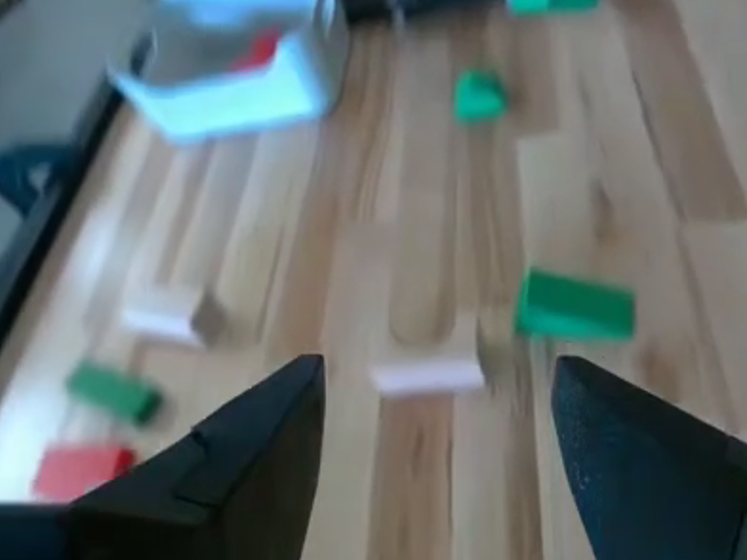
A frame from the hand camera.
In this picture, the small green block at column 479, row 101 is left of the gripper or right? Right
What's the depth of the plain wooden block at column 412, row 370 in this frame? About 13.2 inches
What's the approach distance from the fingertips to the small green block at column 479, row 101? About 15.5 inches
